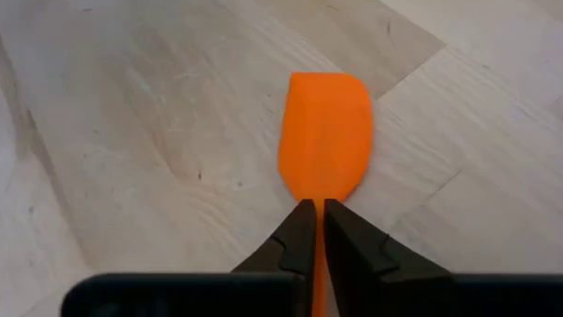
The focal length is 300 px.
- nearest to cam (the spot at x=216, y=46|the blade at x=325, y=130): blade at x=325, y=130
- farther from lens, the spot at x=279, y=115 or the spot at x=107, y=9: spot at x=107, y=9
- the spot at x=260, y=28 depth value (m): 0.172
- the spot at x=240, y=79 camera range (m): 0.158
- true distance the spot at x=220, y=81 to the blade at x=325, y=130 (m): 0.067
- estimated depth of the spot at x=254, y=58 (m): 0.163
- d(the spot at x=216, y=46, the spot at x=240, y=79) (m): 0.031
